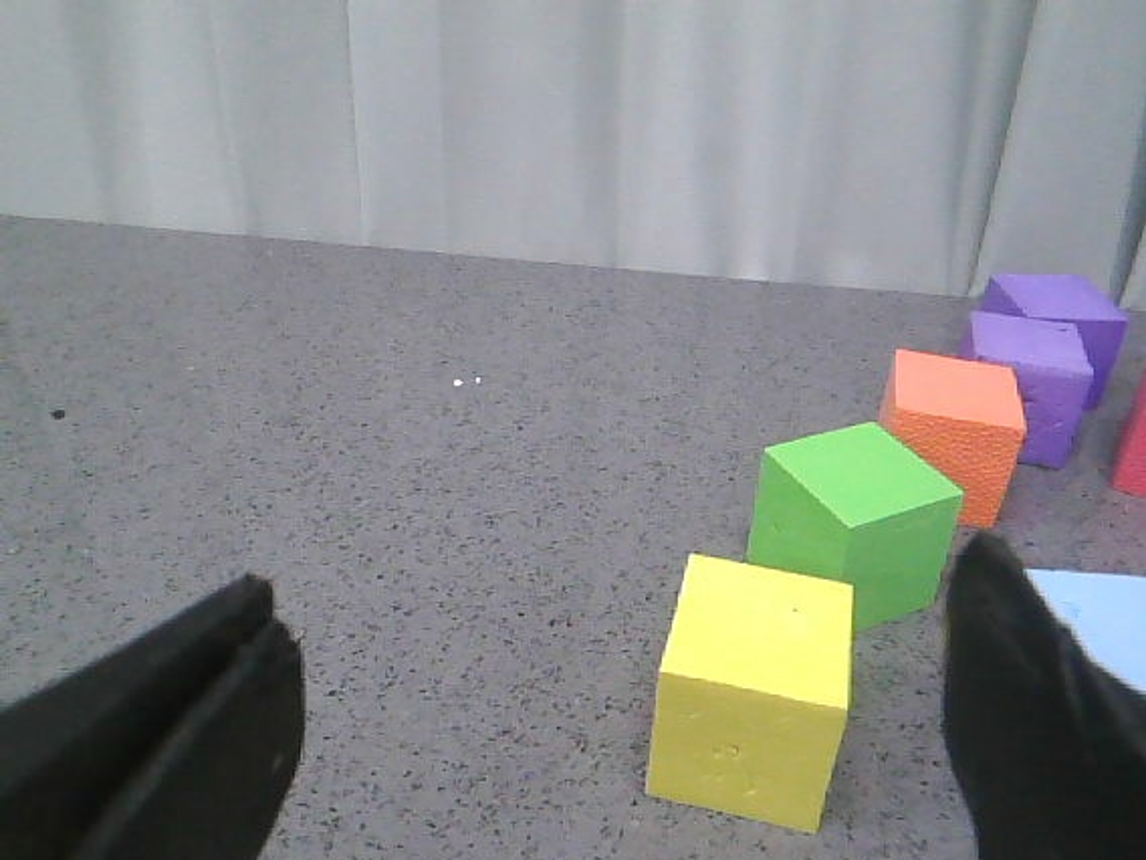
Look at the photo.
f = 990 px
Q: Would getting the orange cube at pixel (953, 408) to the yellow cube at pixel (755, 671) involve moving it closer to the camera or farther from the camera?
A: closer
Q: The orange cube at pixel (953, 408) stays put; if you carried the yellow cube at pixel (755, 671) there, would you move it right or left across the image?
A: right
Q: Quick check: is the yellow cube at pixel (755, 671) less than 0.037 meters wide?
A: No
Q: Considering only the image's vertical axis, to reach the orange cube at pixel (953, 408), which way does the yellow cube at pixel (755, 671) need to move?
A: up
